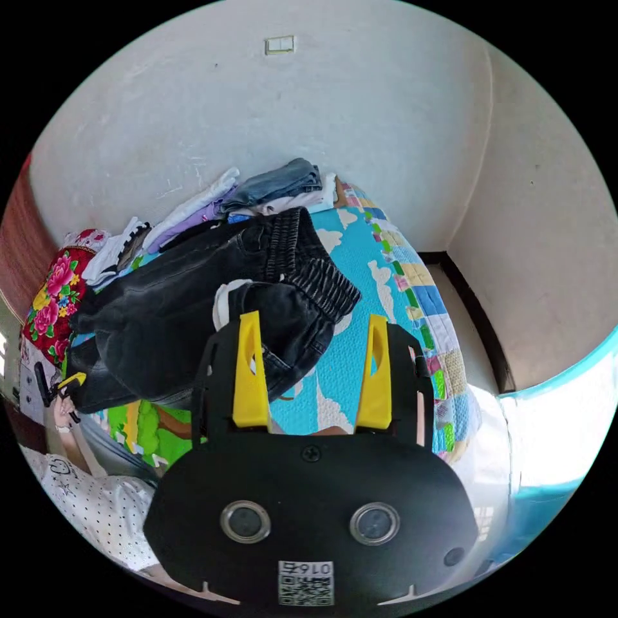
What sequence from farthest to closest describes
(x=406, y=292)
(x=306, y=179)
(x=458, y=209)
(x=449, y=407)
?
(x=458, y=209) → (x=306, y=179) → (x=406, y=292) → (x=449, y=407)

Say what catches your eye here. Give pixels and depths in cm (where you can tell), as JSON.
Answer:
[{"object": "bright patterned mat", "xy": [386, 270], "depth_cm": 34.9}, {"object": "black jeans", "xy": [193, 309]}]

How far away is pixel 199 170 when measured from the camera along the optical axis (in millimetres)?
593

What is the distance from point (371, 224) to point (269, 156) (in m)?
0.581

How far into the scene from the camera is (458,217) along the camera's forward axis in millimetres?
870

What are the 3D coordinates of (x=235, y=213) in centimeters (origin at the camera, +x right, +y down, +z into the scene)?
(-24.5, -32.4, 50.6)

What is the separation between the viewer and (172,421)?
0.729ft

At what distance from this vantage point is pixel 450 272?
3.673 feet

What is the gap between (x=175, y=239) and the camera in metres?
0.541

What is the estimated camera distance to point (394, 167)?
657 mm

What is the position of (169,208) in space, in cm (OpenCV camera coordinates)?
(-77.6, -57.2, 70.9)

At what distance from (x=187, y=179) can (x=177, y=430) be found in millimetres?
1009

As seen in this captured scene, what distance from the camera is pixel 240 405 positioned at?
0.204 feet

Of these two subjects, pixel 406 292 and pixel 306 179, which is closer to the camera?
pixel 406 292

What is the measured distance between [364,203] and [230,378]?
0.699 m

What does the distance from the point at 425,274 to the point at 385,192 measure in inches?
27.09

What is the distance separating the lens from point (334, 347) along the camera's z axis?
0.270m

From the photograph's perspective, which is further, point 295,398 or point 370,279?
point 370,279
